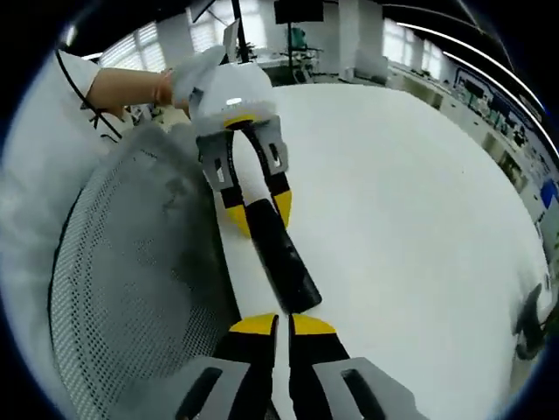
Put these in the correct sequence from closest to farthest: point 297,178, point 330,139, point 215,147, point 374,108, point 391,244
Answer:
point 215,147 < point 391,244 < point 297,178 < point 330,139 < point 374,108

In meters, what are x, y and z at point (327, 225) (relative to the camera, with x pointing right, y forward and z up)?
(0.067, 0.254, -0.004)

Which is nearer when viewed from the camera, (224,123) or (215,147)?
(224,123)

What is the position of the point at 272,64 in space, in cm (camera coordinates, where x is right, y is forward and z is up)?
(-9.8, 155.7, 182.9)

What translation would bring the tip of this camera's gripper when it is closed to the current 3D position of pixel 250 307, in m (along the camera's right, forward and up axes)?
(-0.047, 0.071, -0.045)

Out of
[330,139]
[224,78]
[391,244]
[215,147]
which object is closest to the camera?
[224,78]

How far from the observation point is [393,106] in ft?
1.679

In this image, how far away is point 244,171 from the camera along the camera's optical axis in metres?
0.325

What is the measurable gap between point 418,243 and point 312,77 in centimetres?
227.7

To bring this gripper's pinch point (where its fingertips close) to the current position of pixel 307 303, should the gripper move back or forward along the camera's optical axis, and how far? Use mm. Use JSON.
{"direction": "forward", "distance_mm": 57}

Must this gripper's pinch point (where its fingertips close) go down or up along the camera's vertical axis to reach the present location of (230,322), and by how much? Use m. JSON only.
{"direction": "down", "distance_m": 0.066}

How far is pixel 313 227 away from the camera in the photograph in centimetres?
25.3

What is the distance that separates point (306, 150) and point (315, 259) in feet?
0.736

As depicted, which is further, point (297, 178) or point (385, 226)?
point (297, 178)

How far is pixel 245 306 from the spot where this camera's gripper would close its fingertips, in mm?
99

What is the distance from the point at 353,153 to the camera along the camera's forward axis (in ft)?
1.112

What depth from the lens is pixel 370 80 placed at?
1.388m

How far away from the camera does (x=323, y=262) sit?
0.738ft

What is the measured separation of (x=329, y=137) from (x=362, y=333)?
377mm

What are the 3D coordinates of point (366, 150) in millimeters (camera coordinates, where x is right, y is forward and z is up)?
(183, 344, 153)

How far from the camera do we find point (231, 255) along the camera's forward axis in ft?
0.775

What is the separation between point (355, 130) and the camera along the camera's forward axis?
1.281ft

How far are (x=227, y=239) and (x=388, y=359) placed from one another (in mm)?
267

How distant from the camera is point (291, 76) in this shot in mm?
1711

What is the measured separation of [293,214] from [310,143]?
0.620 feet

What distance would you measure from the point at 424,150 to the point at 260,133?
441mm

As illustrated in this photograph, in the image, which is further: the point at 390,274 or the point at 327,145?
the point at 327,145
